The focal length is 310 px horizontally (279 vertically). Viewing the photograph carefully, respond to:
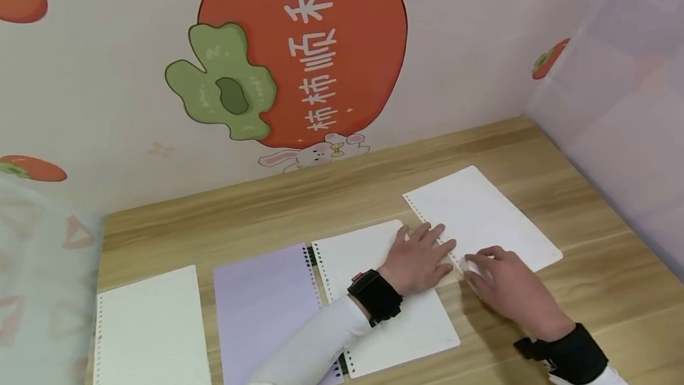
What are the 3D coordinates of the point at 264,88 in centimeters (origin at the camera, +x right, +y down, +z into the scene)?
(-11.5, -17.2, 45.6)

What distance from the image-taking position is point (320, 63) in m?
0.449

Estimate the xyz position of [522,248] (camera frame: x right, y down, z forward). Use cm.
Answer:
(32.9, 11.4, 56.5)

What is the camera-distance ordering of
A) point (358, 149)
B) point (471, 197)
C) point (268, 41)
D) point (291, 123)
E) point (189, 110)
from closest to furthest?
point (268, 41) → point (189, 110) → point (291, 123) → point (471, 197) → point (358, 149)

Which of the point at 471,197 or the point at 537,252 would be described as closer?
the point at 537,252

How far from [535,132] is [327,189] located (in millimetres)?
491

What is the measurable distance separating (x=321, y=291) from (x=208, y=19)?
18.54 inches

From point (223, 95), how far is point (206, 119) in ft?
0.189

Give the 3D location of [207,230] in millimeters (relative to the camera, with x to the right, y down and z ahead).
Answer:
(-272, 87, 616)

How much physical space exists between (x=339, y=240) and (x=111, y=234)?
471 millimetres

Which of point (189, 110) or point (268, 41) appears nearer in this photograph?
point (268, 41)

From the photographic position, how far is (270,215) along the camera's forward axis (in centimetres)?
63.0

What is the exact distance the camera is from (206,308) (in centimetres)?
54.3

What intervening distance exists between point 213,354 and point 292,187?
36.5cm

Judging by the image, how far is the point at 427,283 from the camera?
1.609 feet

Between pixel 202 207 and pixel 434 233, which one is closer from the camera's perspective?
pixel 434 233

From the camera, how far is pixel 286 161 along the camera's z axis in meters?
0.679

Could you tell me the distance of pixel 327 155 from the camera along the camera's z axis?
68.3 cm

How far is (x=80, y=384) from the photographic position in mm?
488

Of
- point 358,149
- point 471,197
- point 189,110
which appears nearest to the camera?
point 189,110

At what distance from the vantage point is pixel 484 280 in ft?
1.612

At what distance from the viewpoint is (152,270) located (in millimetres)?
585

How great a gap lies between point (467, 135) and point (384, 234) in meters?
0.334
